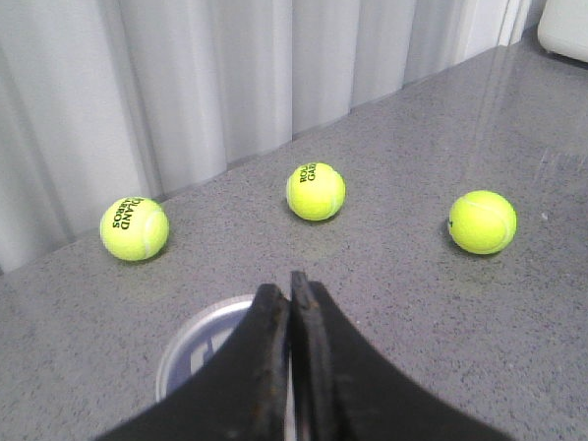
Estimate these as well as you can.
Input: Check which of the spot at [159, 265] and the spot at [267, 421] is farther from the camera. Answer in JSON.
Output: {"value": "spot at [159, 265]"}
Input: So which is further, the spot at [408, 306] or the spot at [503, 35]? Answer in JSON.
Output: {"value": "spot at [503, 35]"}
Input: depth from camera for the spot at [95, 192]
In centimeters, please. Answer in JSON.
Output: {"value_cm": 51.8}
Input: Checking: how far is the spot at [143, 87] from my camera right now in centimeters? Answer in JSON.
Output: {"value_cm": 53.4}
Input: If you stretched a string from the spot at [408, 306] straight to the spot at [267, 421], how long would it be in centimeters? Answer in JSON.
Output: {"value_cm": 42.1}
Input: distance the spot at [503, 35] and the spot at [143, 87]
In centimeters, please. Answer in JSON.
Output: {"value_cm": 76.3}
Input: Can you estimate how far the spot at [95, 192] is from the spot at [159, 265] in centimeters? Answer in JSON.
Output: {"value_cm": 10.8}
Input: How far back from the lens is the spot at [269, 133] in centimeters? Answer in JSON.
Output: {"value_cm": 66.4}
